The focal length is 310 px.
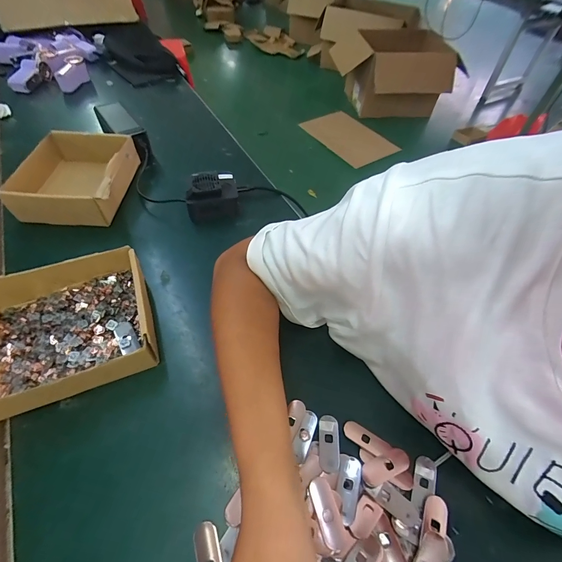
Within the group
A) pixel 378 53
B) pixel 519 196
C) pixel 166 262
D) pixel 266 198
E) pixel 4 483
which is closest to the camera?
pixel 519 196

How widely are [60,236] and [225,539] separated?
17.08 inches

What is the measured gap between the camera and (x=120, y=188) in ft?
1.49

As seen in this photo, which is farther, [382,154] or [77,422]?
[382,154]

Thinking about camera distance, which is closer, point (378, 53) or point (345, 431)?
point (345, 431)

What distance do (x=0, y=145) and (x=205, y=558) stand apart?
0.71 meters

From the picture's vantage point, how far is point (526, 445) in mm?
240

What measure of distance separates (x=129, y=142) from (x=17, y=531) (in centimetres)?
49.9

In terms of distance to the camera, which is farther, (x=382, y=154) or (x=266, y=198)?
(x=382, y=154)

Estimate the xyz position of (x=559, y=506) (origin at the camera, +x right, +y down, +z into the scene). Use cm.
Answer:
(20.6, 16.7, 23.0)

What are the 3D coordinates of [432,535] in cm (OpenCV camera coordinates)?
(12.3, 20.5, 25.1)

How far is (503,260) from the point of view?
0.18 meters

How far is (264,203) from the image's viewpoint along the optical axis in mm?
502

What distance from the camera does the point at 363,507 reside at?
0.856 feet

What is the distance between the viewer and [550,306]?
0.18m

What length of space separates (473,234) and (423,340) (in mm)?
100

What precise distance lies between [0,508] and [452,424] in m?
0.38

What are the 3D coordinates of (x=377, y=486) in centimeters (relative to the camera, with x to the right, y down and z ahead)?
(8.4, 17.9, 27.1)

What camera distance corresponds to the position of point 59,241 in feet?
1.46

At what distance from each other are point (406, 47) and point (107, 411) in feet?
9.48

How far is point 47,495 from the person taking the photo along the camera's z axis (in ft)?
0.87

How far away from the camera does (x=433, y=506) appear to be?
10.40 inches

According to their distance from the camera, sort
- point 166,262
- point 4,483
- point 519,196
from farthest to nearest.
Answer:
point 166,262
point 4,483
point 519,196
